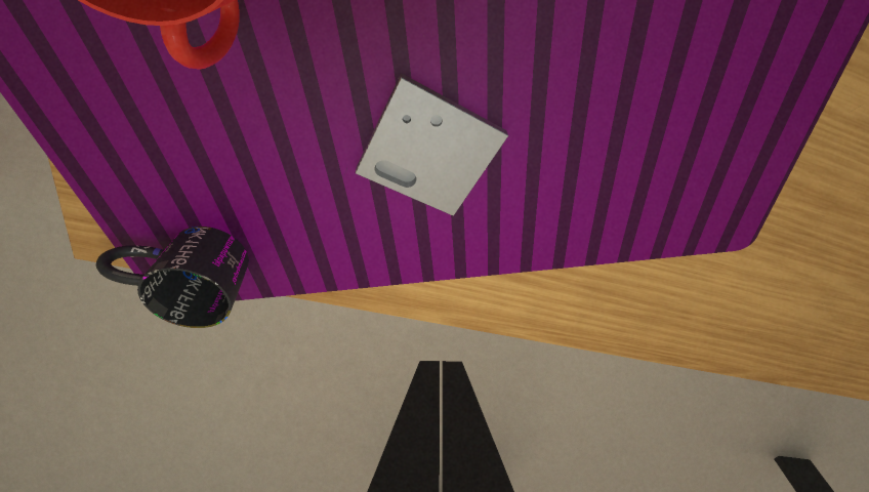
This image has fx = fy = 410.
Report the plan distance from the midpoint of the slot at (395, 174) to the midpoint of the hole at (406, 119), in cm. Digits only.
4.7
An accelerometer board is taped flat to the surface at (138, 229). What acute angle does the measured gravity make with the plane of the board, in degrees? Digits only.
90
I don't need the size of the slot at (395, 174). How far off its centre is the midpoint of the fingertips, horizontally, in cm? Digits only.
5.1
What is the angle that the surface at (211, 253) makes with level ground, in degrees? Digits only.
88
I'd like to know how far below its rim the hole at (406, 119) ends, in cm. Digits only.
0.5
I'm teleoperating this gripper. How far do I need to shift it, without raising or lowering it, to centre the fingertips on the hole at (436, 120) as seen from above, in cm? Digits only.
1.2
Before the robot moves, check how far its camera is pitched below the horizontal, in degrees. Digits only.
51
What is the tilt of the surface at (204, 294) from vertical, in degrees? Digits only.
3
